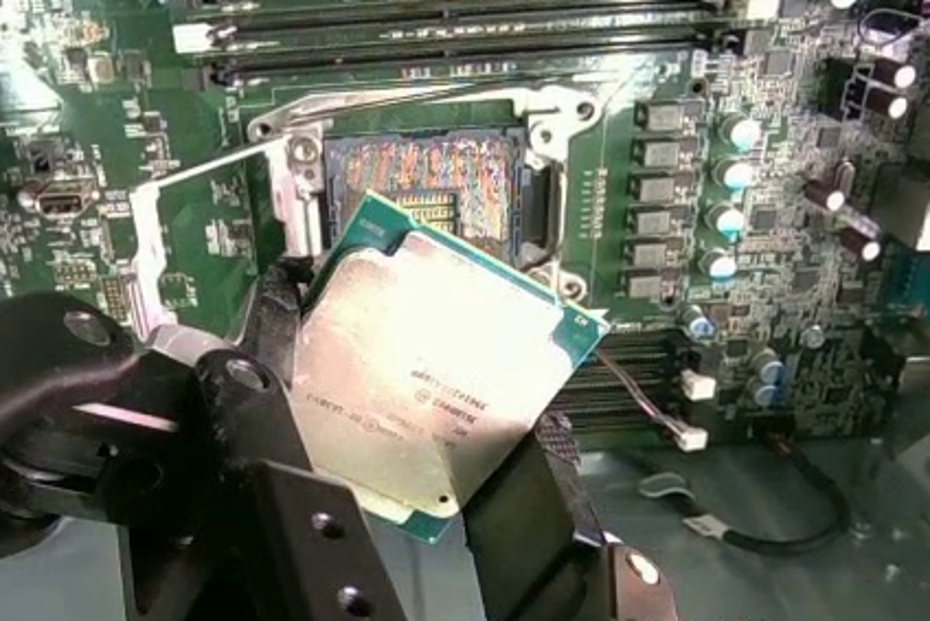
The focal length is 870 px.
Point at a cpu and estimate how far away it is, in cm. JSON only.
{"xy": [446, 376], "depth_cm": 14.1}
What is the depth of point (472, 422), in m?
0.144
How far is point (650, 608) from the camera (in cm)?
10.7
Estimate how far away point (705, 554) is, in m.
0.271
